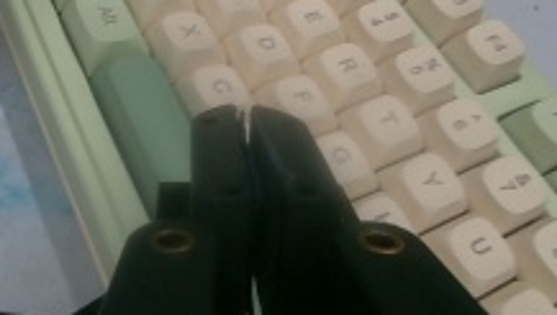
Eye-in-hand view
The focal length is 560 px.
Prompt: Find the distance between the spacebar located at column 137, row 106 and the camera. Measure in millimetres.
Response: It's roughly 130 millimeters from the lens.

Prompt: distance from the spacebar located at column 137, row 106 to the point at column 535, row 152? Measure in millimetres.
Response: About 107 millimeters.

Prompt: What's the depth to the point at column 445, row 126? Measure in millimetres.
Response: Roughly 152 millimeters from the viewpoint.

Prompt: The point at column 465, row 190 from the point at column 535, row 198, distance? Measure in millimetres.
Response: My estimate is 16 millimeters.

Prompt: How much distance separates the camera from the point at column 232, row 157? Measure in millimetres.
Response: Estimated at 87 millimeters.

